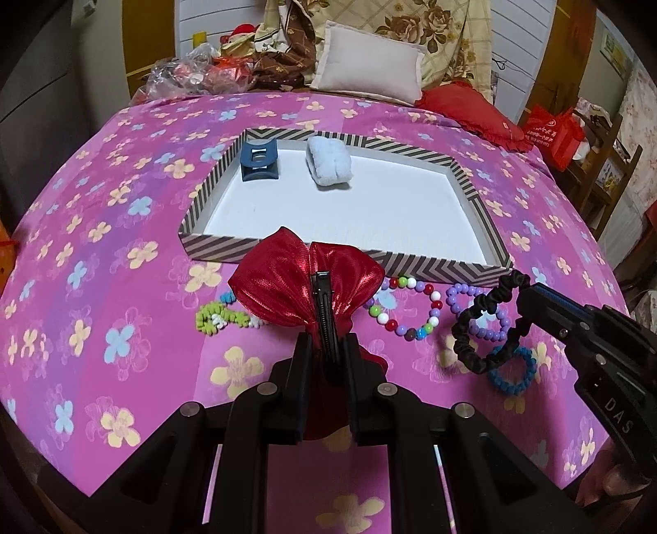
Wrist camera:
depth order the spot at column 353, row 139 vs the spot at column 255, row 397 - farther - the spot at column 353, row 139
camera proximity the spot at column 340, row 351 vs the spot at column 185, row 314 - the spot at column 340, row 351
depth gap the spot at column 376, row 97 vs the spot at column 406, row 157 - 36.7 centimetres
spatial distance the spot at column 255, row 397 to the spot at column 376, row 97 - 94.4 centimetres
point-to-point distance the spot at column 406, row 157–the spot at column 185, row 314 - 36.2 centimetres
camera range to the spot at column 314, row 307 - 12.0 centimetres
